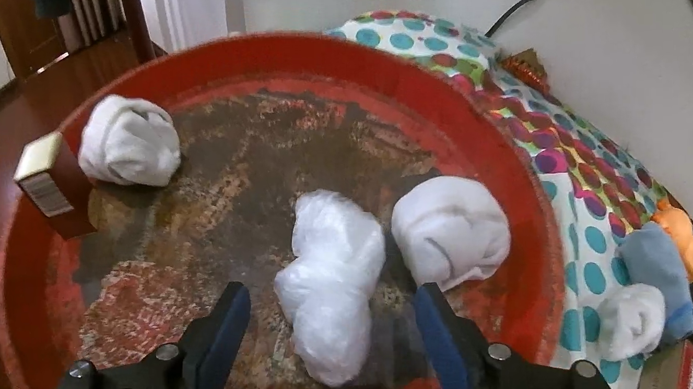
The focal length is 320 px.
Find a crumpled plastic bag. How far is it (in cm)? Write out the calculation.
Position in the image: (330, 279)
Edge pixels: (274, 279), (371, 296)
Span in pixels = √((371 − 274)² + (296 − 279)²) = 98 px
Physical span ≈ 4.0 cm
Depth = focal length × physical span / span in pixels = 320 × 4.0 / 98 = 13.1 cm
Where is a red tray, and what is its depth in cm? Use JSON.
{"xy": [411, 79], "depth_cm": 23.3}
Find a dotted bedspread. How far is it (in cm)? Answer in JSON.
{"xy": [589, 269], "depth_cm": 16.8}
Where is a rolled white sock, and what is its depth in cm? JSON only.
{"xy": [453, 232], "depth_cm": 12.8}
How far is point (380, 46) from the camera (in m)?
0.29
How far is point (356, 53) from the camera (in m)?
0.24
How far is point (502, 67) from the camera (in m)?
0.32
